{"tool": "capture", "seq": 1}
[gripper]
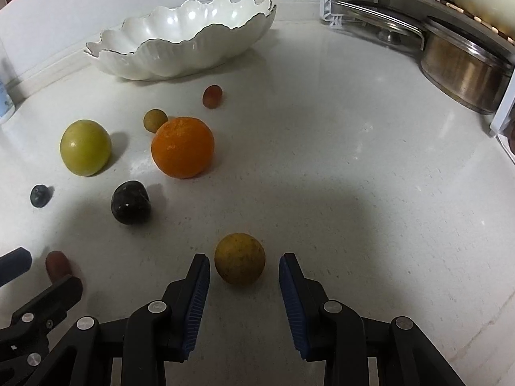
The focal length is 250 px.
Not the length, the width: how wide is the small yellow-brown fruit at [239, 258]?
0.026 m.
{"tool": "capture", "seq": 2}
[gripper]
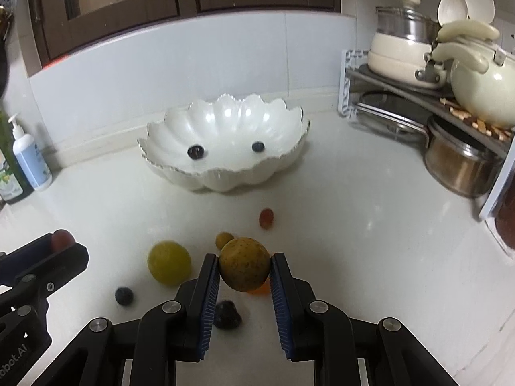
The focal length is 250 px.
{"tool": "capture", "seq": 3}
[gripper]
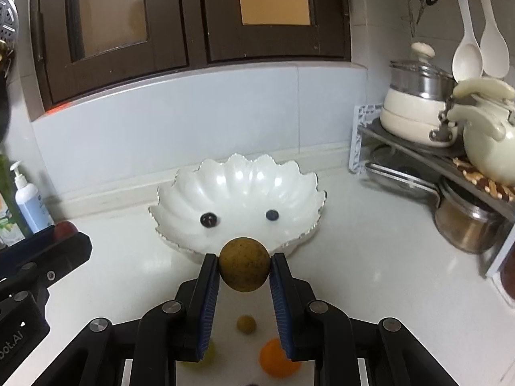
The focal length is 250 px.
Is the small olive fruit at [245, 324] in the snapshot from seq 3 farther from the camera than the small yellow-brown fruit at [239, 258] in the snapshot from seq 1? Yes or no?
Yes.
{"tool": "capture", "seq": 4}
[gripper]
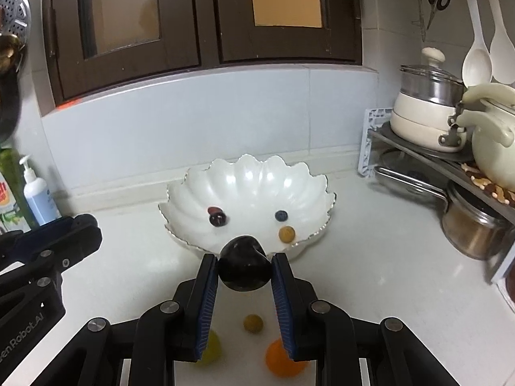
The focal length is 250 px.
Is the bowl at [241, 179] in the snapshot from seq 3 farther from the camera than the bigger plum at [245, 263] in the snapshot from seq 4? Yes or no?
Yes.
